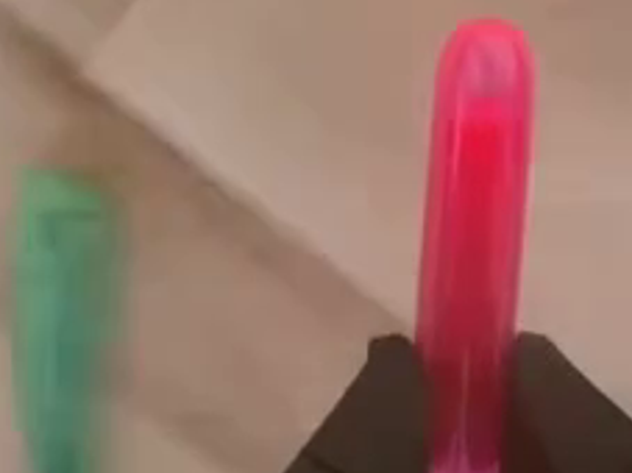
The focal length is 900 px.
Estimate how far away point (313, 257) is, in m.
0.150
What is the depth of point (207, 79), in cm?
13.7
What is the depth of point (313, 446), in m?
0.076
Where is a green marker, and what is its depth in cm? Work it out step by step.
Pixel: (59, 346)
Opposite edges: (12, 367), (104, 367)
Size in the image = 104 - 12 = 92 px
Actual size ≈ 1.6 cm
Depth = focal length · actual size / size in the image = 900 · 1.6 / 92 = 15.7 cm
